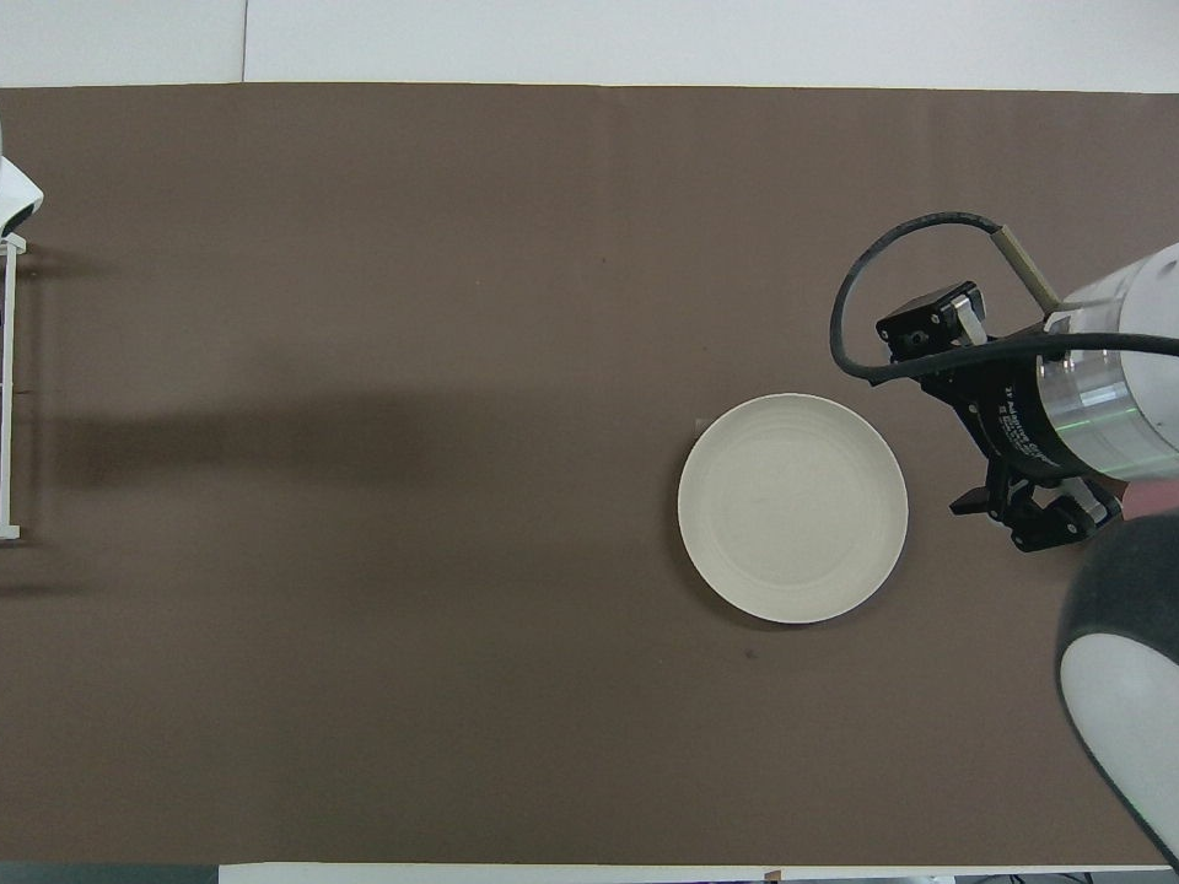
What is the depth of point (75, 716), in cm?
81.9
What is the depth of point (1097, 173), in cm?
88.6
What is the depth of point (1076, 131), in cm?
89.3
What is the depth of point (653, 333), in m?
0.876
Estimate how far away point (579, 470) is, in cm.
85.5
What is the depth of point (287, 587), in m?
0.843
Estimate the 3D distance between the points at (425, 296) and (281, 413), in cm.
19.0
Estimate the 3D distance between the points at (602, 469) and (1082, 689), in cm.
62.8
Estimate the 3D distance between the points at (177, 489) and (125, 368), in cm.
14.0
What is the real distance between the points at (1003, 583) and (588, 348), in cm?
48.1
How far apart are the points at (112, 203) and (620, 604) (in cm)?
67.7
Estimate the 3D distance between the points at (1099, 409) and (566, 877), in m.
0.696
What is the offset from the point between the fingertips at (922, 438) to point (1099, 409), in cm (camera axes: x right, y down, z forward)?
-1.4, -1.0, -20.3
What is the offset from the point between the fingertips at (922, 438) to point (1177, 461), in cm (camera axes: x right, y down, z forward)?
0.9, 0.9, -21.2
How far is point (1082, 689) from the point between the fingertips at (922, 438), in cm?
29.5
